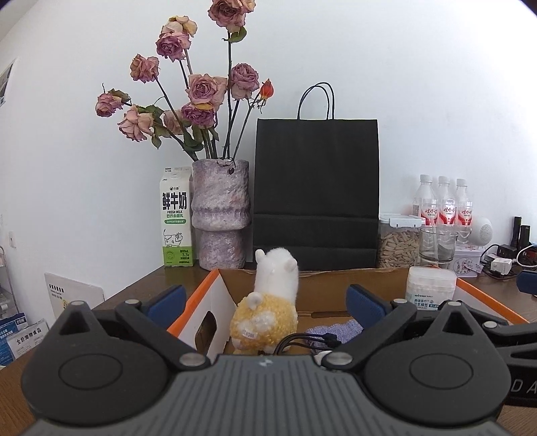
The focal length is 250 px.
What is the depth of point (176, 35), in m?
0.331
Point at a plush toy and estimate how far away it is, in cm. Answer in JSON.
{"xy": [265, 315], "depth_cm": 20.2}
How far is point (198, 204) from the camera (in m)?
0.506
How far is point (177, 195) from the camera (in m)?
0.537
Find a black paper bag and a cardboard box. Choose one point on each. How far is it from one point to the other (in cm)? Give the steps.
Black paper bag: pixel (315, 180), depth ≈ 47.9 cm
Cardboard box: pixel (321, 291), depth ≈ 33.3 cm
Offset in the image plane ≈ 17.8 cm
Depth offset = 47.9 - 33.3 = 14.6 cm
Distance = sqrt(offset in the image plane^2 + depth offset^2) = sqrt(17.8^2 + 14.6^2) = 23.0 cm
